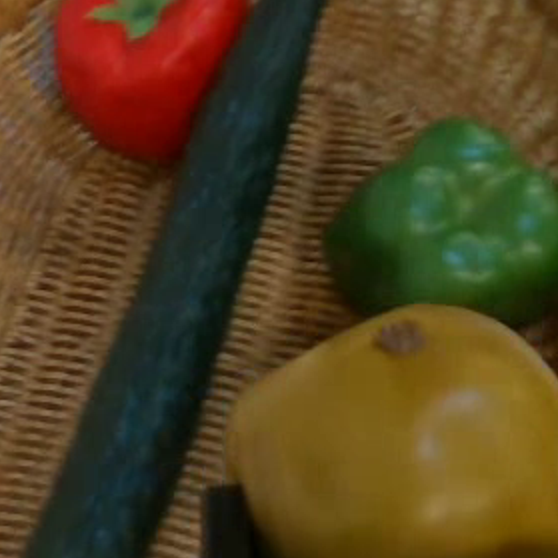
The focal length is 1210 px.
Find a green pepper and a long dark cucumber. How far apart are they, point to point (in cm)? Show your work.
Green pepper: at (467, 227), depth ~ 36.5 cm
Long dark cucumber: at (135, 435), depth ~ 38.2 cm
Difference in the image plane ~ 12.0 cm
Depth difference = 38.2 - 36.5 = 1.7 cm
Total distance = sqrt(difference in the image plane**2 + depth difference**2) = sqrt(12.0**2 + 1.7**2) = 12.1 cm
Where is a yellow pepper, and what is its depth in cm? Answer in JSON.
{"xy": [411, 465], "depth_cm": 15.9}
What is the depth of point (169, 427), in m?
0.386
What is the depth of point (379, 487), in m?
0.160
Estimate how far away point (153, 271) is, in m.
0.412
